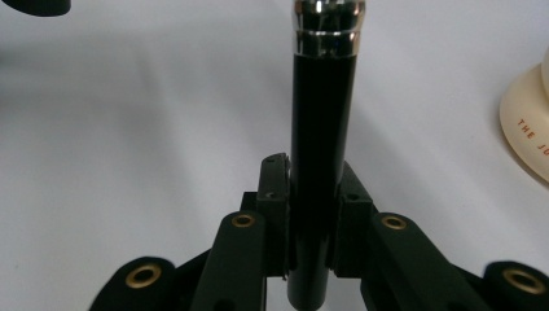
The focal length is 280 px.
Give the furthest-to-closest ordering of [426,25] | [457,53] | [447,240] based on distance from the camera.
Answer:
[426,25] > [457,53] > [447,240]

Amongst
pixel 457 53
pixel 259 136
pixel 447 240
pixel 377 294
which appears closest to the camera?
pixel 377 294

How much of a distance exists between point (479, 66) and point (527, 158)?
89mm

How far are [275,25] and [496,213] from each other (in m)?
0.21

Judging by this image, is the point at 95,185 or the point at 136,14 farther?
the point at 136,14

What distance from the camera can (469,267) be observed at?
0.439ft

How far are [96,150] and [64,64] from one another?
97 millimetres

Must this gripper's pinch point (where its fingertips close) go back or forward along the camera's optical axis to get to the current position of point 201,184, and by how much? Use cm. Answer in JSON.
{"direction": "forward", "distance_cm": 4.8}

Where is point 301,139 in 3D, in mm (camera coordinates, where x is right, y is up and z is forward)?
(6, 4, 68)

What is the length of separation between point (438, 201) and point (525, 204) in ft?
0.15

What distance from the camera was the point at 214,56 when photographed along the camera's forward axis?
0.724 feet

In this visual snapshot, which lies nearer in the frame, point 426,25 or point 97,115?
point 97,115

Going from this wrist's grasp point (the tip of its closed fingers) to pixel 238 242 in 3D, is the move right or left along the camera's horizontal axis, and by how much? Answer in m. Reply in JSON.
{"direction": "left", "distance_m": 0.017}

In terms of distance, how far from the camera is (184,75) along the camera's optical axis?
209 millimetres

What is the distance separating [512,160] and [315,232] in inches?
6.35

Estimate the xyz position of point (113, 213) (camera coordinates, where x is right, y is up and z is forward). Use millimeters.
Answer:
(-87, -31, 151)

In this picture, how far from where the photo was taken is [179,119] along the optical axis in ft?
0.61

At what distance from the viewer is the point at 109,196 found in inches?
6.19

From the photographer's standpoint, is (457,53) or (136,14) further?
(136,14)

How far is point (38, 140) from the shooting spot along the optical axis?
0.18 meters

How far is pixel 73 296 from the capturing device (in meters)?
0.13

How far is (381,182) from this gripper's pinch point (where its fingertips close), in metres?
0.07

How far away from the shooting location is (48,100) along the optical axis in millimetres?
197

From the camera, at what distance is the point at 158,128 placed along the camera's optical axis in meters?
0.18

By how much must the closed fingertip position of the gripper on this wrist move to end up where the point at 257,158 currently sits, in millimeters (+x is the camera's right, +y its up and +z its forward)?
(-19, 4, 57)

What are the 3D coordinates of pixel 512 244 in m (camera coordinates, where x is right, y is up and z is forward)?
(0.120, -0.045, 0.141)

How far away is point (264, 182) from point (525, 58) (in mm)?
251
